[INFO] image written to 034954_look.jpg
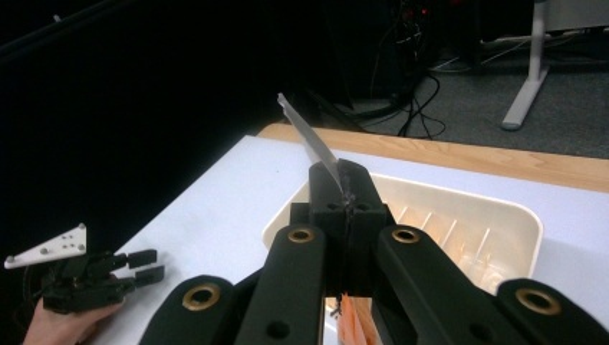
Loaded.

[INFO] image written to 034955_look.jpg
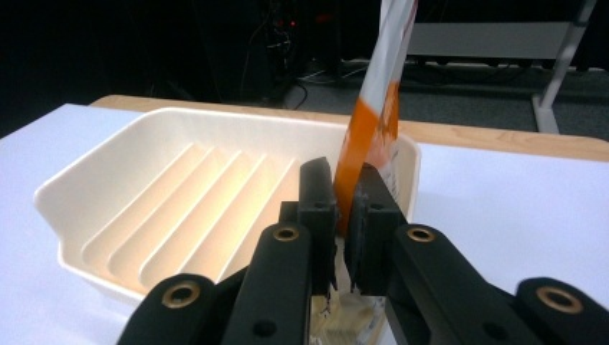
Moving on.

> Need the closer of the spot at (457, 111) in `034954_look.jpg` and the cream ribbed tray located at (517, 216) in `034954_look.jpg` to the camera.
Pretty sure it's the cream ribbed tray located at (517, 216) in `034954_look.jpg`.
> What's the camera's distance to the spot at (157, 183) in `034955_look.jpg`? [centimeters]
It's roughly 25.1 cm from the lens.
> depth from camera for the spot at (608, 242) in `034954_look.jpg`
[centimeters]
I'd say 29.7 cm.
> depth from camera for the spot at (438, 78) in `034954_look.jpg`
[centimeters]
Its depth is about 183.3 cm.
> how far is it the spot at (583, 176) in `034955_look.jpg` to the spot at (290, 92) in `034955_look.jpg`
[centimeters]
I'd say 170.4 cm.
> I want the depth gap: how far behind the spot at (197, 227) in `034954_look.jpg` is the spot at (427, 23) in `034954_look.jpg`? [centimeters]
The spot at (427, 23) in `034954_look.jpg` is farther by 133.8 cm.
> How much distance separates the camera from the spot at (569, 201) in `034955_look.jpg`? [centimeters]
Looks like 26.6 cm.
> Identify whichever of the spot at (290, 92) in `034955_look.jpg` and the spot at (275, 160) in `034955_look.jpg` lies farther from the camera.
The spot at (290, 92) in `034955_look.jpg`, by depth.
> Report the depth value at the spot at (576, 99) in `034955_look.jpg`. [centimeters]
About 147.7 cm.
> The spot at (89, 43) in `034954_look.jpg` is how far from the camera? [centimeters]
90.8 cm.
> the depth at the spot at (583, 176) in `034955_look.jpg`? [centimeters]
That's 28.8 cm.
